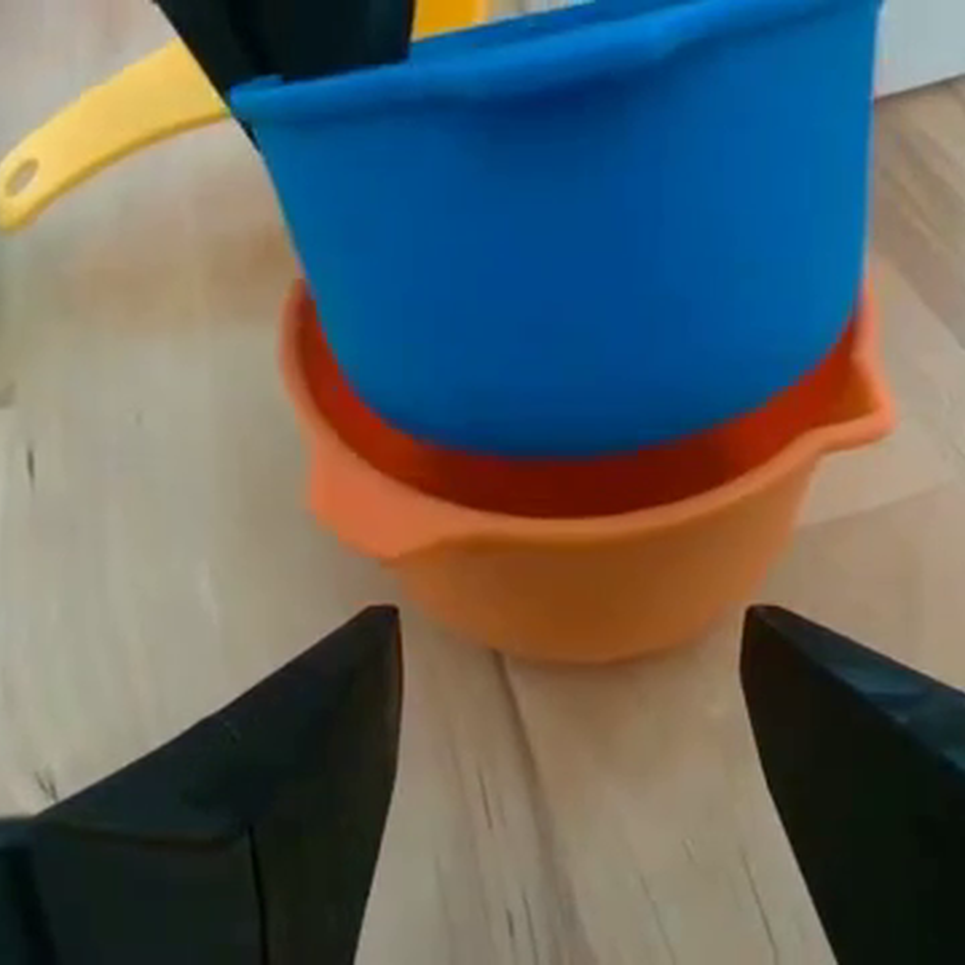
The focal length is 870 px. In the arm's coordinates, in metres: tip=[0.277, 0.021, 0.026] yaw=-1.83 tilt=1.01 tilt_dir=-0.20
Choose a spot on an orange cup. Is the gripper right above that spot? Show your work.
Orange cup: pixel (577, 561)
Going straight down, the gripper lands at: (592, 760)
Gap right in the picture ≈ -0.001 m
Gap up in the picture ≈ 0.009 m
Picture right, in the arm's axes = (cos(yaw), sin(yaw)) = (cos(-1.83), sin(-1.83)) = (-0.256, -0.967)
Picture up, in the arm's axes = (-sin(yaw), cos(yaw)) = (0.967, -0.256)
Move = gap right × picture right + gap up × picture up = -0.001 × (-0.256, -0.967) + 0.009 × (0.967, -0.256) = (0.009, -0.001) m
New position = tip + move = (0.277, 0.021) + (0.009, -0.001) = (0.286, 0.020) m
Distance to move = √(0.009² + (-0.001)²) = 0.009 m
Lined up (within 0.02 m)? 0.009 < 0.02, so yes
